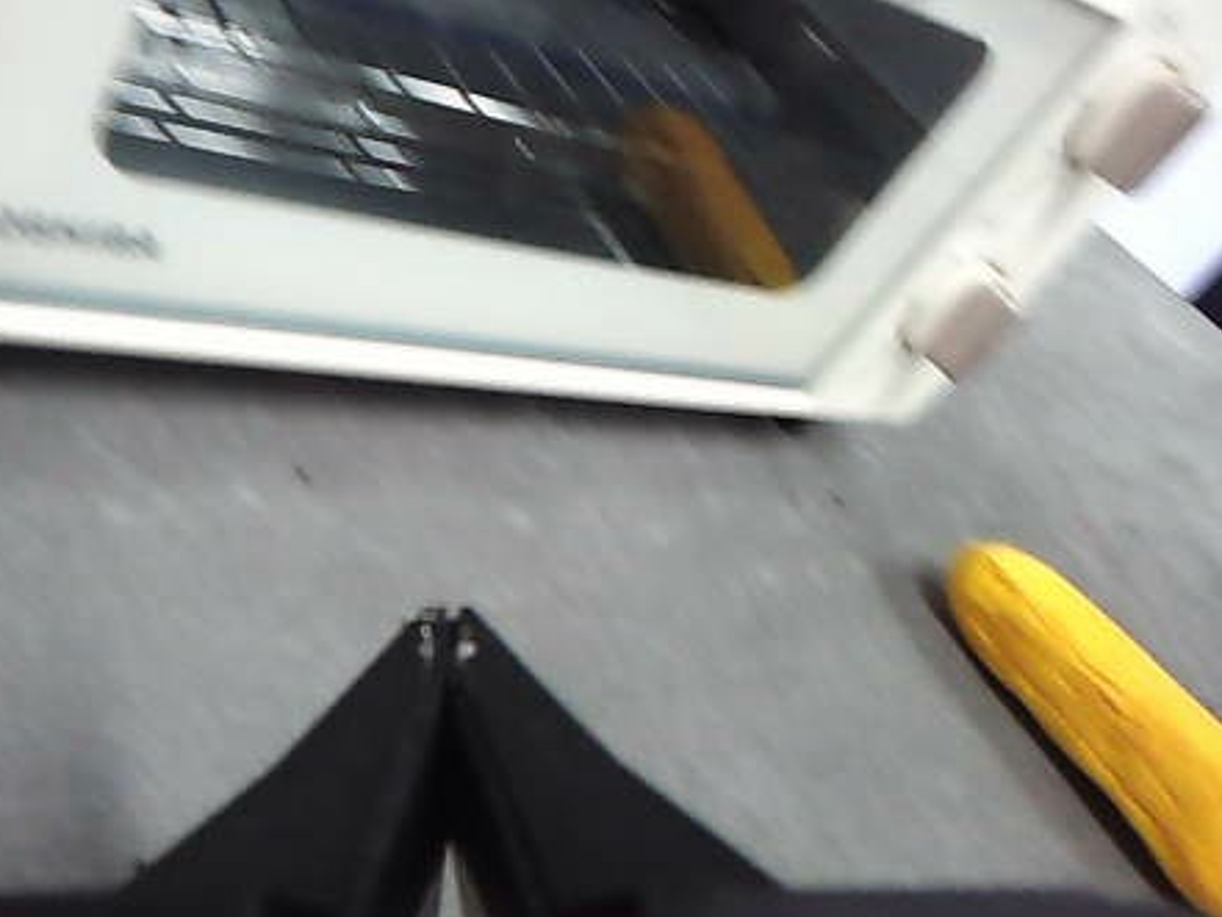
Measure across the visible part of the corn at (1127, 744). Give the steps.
True span: about 4.1 cm
Edges: (1089, 783), (1185, 687)
Span in pixels = sqrt((1185 - 1089)^2 + (783 - 687)^2) = 136 px
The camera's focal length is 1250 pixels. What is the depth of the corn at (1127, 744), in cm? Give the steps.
Distance = focal length * true span / span in pixels = 1250 * 4.1 / 136 = 37.7 cm
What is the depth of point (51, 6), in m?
0.22
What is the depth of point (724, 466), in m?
0.42
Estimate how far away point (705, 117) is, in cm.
30.3
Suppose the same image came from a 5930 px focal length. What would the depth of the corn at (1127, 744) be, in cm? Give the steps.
Distance = focal length * true span / span in pixels = 5930 * 4.1 / 136 = 178.8 cm
